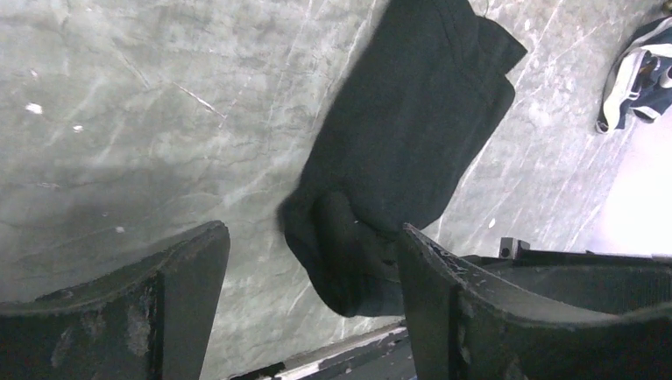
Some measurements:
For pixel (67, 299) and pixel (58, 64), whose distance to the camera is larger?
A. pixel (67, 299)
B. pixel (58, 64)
B.
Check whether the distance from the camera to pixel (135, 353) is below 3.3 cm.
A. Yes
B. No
B.
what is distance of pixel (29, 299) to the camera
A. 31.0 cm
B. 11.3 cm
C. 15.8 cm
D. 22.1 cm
B.
